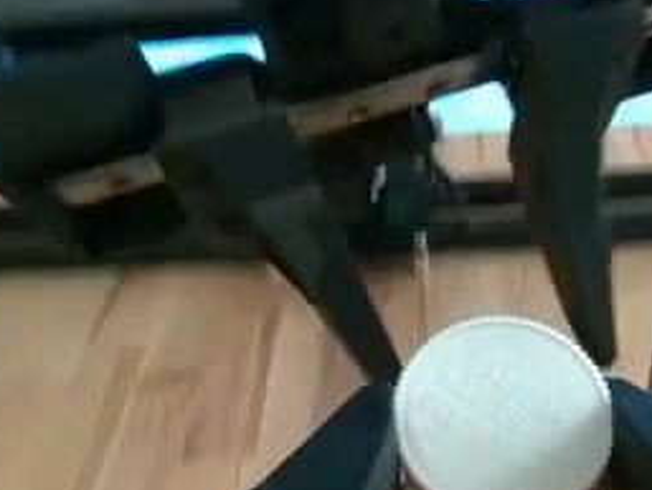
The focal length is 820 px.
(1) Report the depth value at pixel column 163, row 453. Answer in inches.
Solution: 19.0 inches from the camera.
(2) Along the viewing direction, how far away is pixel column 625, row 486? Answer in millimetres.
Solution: 83 millimetres from the camera.
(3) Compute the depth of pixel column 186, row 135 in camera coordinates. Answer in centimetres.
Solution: Estimated at 19.1 centimetres.
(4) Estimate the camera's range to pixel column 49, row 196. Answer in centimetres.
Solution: It's about 20.4 centimetres away.
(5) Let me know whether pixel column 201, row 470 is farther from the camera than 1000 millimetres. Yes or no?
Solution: No.
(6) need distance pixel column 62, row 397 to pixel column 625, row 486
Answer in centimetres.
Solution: Somewhere around 49.4 centimetres.
